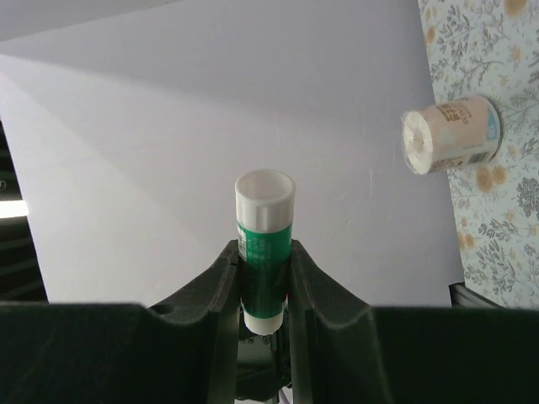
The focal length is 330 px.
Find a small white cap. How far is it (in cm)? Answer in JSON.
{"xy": [258, 326], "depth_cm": 13.6}
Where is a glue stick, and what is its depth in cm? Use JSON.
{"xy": [264, 191], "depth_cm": 10.5}
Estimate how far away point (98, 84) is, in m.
0.743
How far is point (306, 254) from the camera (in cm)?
12.9
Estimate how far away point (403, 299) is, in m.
0.748
